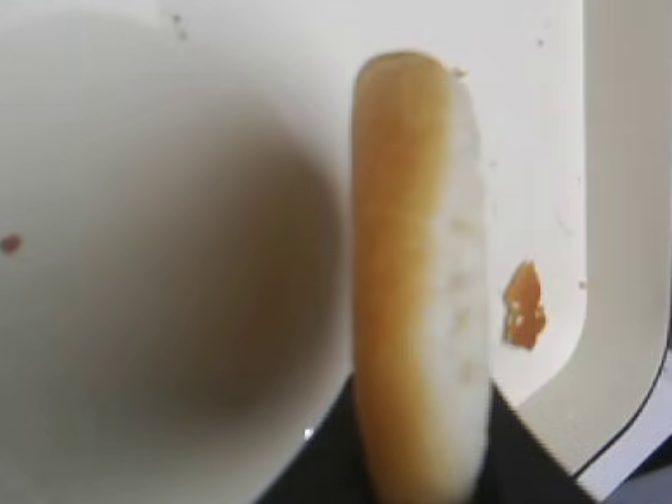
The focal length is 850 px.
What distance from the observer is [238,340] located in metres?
0.174

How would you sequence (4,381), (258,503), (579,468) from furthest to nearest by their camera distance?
1. (579,468)
2. (4,381)
3. (258,503)

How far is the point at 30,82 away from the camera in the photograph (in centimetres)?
13.6

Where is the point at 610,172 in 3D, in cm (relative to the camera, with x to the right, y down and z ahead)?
(7.9, -2.3, 24.0)

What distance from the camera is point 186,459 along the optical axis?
0.173m

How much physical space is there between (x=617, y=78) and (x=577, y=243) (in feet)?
0.167

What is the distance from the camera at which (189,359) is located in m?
0.167

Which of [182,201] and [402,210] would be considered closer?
[402,210]

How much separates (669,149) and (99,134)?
0.155 m

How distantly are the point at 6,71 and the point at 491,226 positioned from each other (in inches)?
4.97

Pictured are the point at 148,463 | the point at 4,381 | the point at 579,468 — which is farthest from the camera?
the point at 579,468

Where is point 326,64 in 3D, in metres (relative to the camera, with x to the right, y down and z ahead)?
(-0.002, -0.038, 0.172)

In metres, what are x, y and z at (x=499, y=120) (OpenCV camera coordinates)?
(0.041, -0.033, 0.212)

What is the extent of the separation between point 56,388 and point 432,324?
0.090m

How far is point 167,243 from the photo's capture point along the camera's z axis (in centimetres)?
15.8

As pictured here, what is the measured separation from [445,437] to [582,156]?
0.173 m

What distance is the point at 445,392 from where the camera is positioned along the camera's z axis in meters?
0.084

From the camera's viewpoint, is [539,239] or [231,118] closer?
[231,118]

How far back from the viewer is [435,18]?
18.9 cm

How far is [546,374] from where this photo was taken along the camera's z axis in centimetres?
25.6

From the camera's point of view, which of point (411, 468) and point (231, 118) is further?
point (231, 118)

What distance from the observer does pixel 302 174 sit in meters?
0.174

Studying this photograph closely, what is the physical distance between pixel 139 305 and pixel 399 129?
8.2 cm
